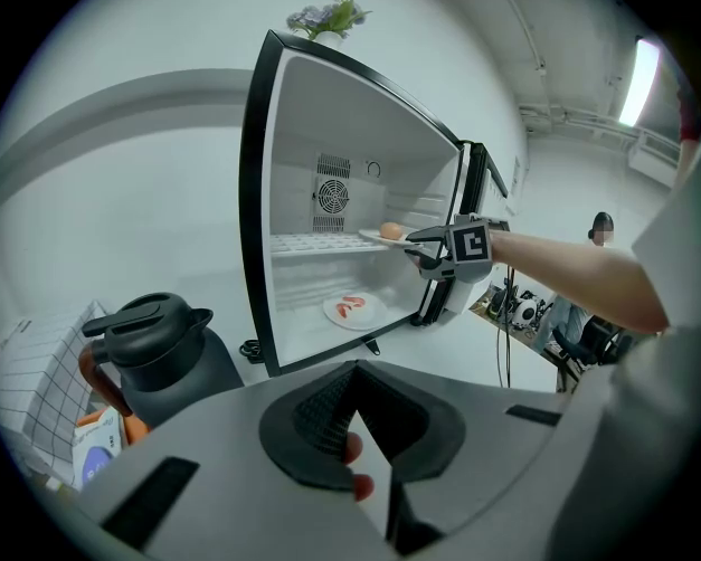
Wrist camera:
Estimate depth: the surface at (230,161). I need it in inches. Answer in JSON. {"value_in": 18.9}
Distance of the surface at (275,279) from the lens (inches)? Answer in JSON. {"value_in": 16.0}
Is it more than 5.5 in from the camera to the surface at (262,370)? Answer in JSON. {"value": true}
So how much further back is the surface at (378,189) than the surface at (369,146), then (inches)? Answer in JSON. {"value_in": 4.3}
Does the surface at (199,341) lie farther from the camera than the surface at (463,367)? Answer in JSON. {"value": false}
